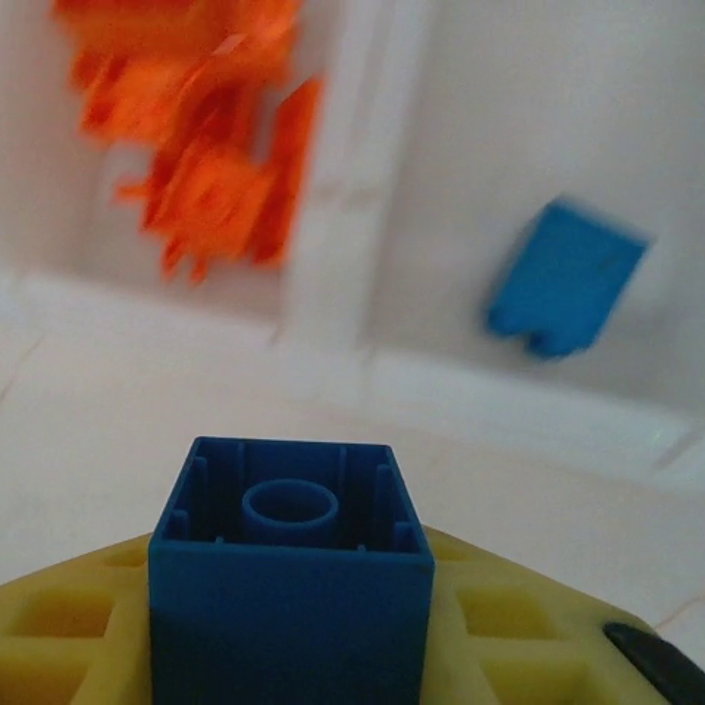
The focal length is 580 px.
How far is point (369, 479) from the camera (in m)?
0.094
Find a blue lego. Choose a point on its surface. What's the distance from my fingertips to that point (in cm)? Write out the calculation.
Where the fingertips would meet: pixel (283, 558), depth ≈ 9.4 cm
Blue lego: pixel (293, 564), depth ≈ 6.3 cm
Forward = object depth - fingertip depth = 6.3 - 9.4 = -3.1 cm
Right of the fingertips ≈ 0.1 cm
Down from the fingertips ≈ -1.0 cm
Straight-line distance = sqrt(forward^2 + right^2 + down^2) = sqrt((-3.1)^2 + 0.1^2 + (-1.0)^2) = 3.3 cm
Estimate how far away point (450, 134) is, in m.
0.214
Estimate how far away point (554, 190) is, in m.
0.207
